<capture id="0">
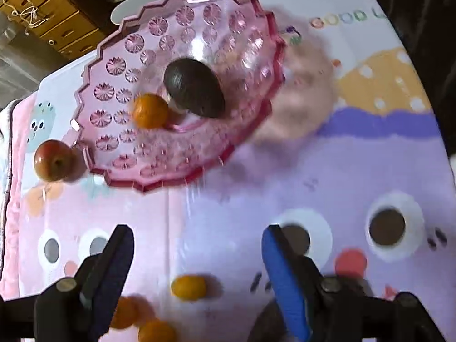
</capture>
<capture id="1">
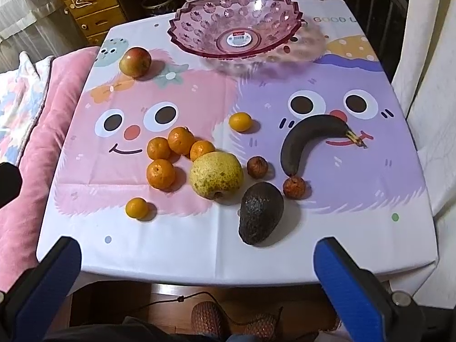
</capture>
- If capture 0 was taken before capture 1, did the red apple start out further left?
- yes
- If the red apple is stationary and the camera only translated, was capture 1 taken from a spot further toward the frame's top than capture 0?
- no
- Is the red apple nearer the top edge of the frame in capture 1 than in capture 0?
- yes
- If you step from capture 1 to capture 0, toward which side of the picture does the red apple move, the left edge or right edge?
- left edge
